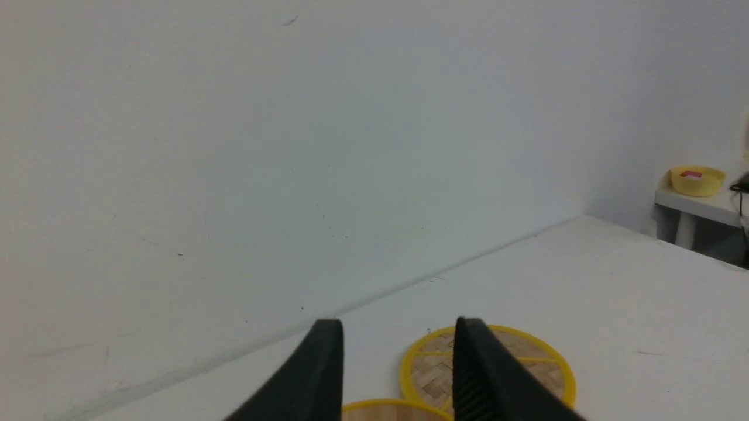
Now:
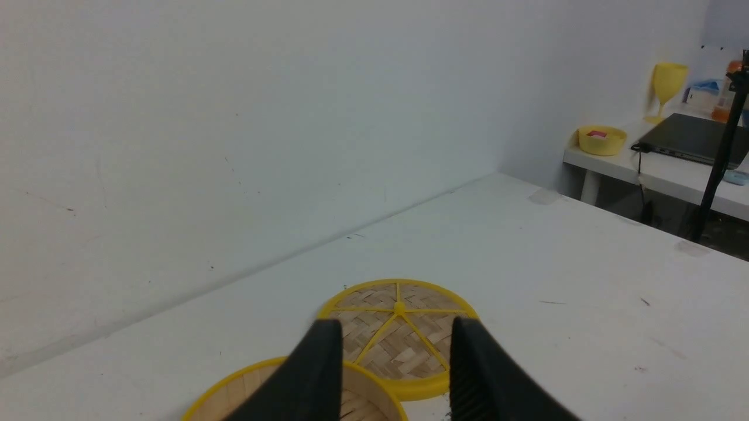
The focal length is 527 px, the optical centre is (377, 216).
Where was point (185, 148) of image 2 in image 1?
[281, 196]
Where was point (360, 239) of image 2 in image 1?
[442, 283]
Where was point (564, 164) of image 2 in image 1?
[656, 205]
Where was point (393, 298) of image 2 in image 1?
hidden
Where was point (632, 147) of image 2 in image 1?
[731, 187]
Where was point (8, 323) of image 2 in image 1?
[122, 358]
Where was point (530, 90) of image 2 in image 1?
[616, 131]
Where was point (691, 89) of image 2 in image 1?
out of view
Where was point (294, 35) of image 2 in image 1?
[381, 89]
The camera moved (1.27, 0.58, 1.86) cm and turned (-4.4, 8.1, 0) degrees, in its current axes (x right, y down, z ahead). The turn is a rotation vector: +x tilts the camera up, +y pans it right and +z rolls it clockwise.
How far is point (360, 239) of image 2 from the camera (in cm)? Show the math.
In image 1: (442, 283)
Lens distortion: small
Without the rotation = (442, 283) rotated by (4.4, -8.1, 0) degrees = (367, 242)
Shift in x = 367 - 360 = 7 px, too small to triangulate
Estimated depth ~ 93.0 cm
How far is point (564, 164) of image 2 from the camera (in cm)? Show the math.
In image 1: (656, 205)
Lens distortion: small
Without the rotation = (656, 205) rotated by (4.4, -8.1, 0) degrees = (568, 166)
Shift in x = 568 - 564 = 4 px, too small to triangulate
Estimated depth ~ 138.1 cm
